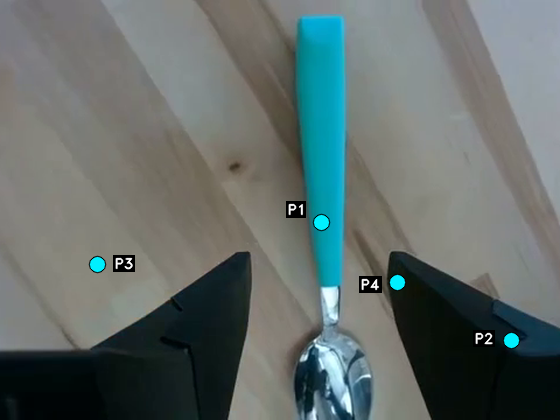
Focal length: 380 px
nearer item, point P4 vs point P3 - point P4
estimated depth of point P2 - 0.059 m
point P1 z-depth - 0.160 m
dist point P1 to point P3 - 0.098 m
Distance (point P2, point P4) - 0.040 m
